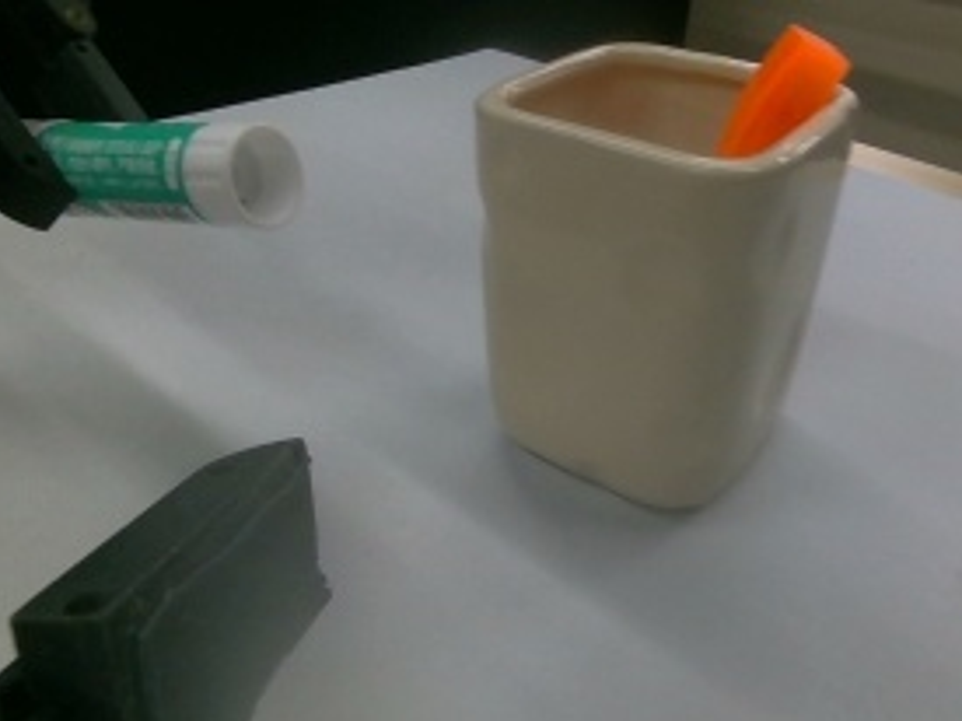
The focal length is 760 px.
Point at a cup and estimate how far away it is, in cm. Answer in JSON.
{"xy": [652, 264], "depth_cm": 17.1}
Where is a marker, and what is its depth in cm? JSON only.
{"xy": [788, 89], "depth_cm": 18.6}
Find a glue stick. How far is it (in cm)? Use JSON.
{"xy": [169, 169], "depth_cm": 18.0}
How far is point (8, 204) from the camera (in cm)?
19.5
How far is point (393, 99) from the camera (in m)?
0.52
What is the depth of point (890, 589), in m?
0.21
